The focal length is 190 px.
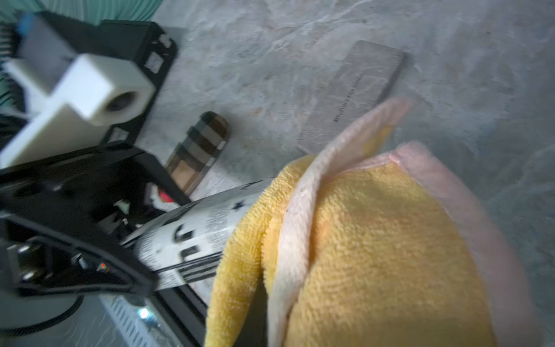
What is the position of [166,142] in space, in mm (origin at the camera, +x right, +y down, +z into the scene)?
(-233, -56, 393)

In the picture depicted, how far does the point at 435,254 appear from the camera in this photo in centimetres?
6.6

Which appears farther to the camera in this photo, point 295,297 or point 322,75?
point 322,75

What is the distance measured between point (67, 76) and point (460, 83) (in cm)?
37.2

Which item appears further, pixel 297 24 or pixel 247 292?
pixel 297 24

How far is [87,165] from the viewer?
137 mm

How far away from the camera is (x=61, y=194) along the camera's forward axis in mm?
117

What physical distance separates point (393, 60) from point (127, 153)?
307 mm

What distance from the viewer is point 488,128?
226 millimetres

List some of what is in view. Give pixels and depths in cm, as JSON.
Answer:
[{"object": "cloth", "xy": [375, 255], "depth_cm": 6.3}, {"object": "brown plaid case", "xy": [198, 150], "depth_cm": 31.2}, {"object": "flat grey case", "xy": [354, 90], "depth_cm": 25.2}]

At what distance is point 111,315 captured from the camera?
335mm

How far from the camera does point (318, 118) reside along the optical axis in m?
0.258

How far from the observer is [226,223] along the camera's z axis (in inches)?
4.25

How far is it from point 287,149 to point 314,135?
60 millimetres

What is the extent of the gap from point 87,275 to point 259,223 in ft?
0.422

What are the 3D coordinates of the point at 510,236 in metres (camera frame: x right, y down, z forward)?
(0.232, 0.062, 0.197)

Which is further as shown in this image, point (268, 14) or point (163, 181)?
point (268, 14)

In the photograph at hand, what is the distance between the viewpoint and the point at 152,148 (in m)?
0.402
